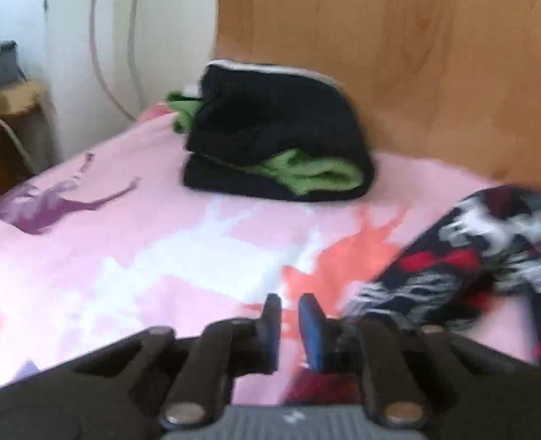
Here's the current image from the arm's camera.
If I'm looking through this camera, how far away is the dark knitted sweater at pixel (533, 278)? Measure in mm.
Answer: ~229 millimetres
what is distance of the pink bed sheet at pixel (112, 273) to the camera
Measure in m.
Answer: ~0.254 metres
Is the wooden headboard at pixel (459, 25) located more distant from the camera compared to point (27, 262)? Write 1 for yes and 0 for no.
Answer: 1
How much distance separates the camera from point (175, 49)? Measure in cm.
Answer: ~60.9 centimetres
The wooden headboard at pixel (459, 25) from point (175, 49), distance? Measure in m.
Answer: ~0.480 metres
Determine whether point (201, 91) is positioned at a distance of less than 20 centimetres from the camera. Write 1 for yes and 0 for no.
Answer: 0
